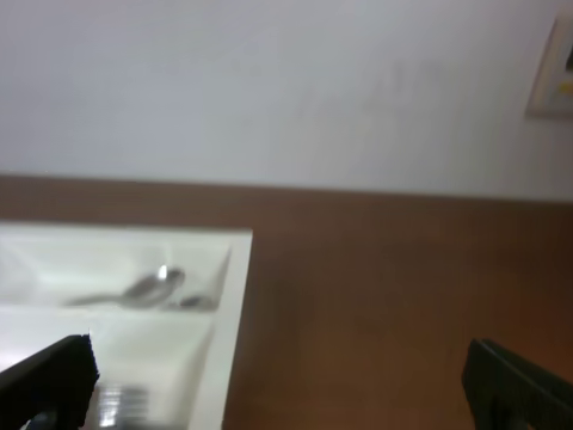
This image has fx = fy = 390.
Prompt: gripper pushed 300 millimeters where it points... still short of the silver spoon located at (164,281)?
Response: no

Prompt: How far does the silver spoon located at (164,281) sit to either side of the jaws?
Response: That's 0.11 meters left.

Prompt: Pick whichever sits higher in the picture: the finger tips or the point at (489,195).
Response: In the picture, the point at (489,195) appears higher than the finger tips.

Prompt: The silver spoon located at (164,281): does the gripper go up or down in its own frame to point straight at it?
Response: Move the gripper down.

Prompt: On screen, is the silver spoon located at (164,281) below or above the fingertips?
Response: In the frame, the silver spoon located at (164,281) is above the fingertips.

